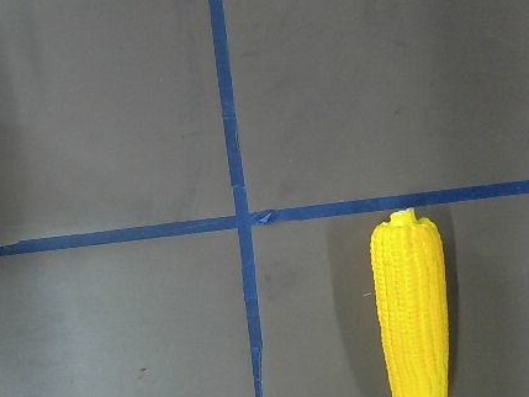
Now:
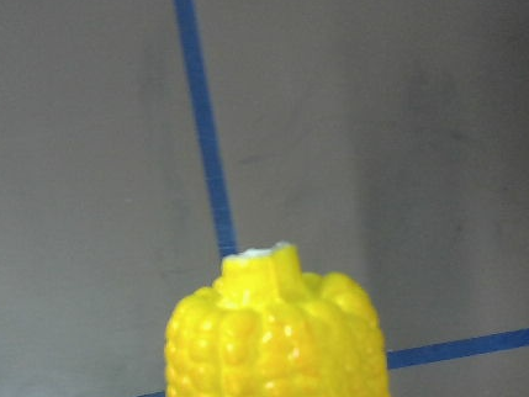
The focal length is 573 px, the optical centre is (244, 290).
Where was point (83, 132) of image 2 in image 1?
[131, 27]
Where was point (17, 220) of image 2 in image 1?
[81, 89]
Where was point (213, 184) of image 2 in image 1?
[221, 70]
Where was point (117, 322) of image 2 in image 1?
[147, 168]
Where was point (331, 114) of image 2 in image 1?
[307, 22]
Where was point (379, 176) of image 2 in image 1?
[340, 70]
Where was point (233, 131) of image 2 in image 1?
[237, 32]
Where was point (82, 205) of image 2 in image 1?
[127, 80]
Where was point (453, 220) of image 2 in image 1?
[393, 106]
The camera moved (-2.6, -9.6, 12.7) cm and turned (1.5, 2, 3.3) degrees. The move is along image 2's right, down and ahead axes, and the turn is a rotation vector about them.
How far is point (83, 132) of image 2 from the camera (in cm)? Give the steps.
In image 1: (131, 27)
Lens distortion: small
With the camera's turn undone = (131, 27) rotated by (-1.5, -2, -3.3) degrees = (97, 50)
Shift in y = 50 − 132 = -82 px
Pixels from centre = 50 − 290 = -240 px
Depth = (focal length × move down − pixels from centre × move ahead) ÷ shift = (573 × (-9.6) − (-240) × 12.7) ÷ (-82) = (-5500.8 − (-3048)) ÷ (-82) = -2452.8 ÷ (-82) = 29.9 cm
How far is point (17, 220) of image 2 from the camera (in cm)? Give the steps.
In image 1: (81, 89)
Lens distortion: small
With the camera's turn undone = (81, 89) rotated by (-1.5, -2, -3.3) degrees = (50, 114)
Shift in y = 114 − 220 = -106 px
Pixels from centre = 114 − 290 = -176 px
Depth = (focal length × move down − pixels from centre × move ahead) ÷ shift = (573 × (-9.6) − (-176) × 12.7) ÷ (-106) = (-5500.8 − (-2235.2)) ÷ (-106) = -3265.6 ÷ (-106) = 30.8 cm
